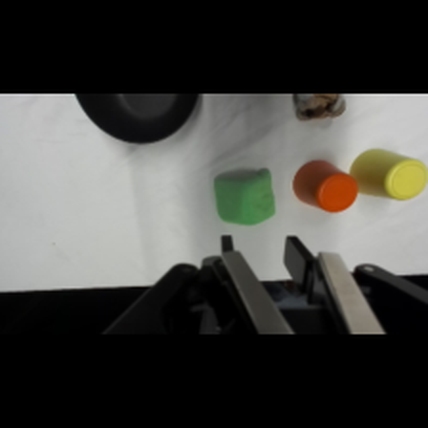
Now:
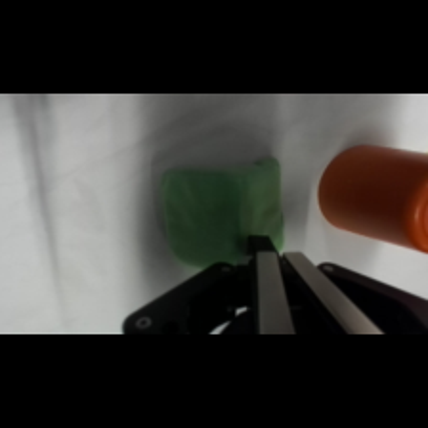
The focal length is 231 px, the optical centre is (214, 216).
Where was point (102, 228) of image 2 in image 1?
[188, 204]
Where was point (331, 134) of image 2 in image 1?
[298, 156]
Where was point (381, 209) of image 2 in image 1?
[310, 193]
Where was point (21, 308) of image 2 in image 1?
[153, 241]
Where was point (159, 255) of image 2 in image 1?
[213, 216]
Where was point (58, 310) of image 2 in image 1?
[168, 242]
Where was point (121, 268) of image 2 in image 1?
[196, 223]
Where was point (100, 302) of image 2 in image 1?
[186, 239]
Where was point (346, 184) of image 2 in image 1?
[302, 181]
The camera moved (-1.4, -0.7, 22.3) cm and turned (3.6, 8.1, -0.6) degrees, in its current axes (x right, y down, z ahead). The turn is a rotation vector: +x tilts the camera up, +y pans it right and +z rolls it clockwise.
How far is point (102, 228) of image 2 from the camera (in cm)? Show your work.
Same point in image 1: (188, 204)
Lens distortion: small
With the camera's turn undone = (188, 204) rotated by (-3.6, -8.1, 0.6) degrees = (154, 218)
Shift in x = 154 − 102 = 52 px
Pixels from centre = 154 − 214 = -60 px
Depth = (focal length × move right − pixels from centre × move ahead) / shift = (231 × (-1.4) − (-60) × 22.3) / 52 = (-323.4 − (-1338)) / 52 = 1014.6 / 52 = 19.5 cm
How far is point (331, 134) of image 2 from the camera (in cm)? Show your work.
Same point in image 1: (298, 156)
Lens distortion: small
With the camera's turn undone = (298, 156) rotated by (-3.6, -8.1, 0.6) degrees = (262, 174)
Shift in x = 262 − 331 = -69 px
Pixels from centre = 262 − 214 = 48 px
Depth = (focal length × move right − pixels from centre × move ahead) / shift = (231 × (-1.4) − 48 × 22.3) / (-69) = (-323.4 − 1070.4) / (-69) = -1393.8 / (-69) = 20.2 cm
